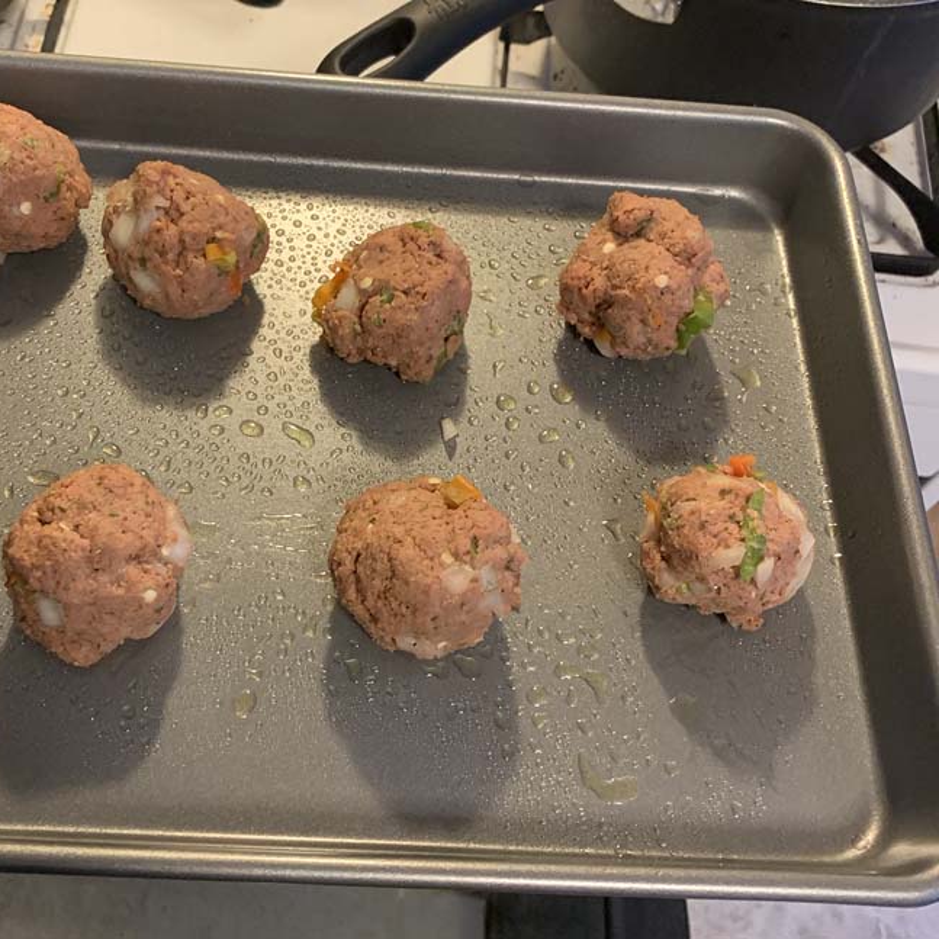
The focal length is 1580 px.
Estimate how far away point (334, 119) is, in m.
0.50
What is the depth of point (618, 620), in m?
0.45
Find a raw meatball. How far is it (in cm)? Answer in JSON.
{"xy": [96, 562], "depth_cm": 41.2}
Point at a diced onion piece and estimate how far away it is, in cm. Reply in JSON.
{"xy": [801, 565], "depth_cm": 43.9}
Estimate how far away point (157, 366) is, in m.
0.48
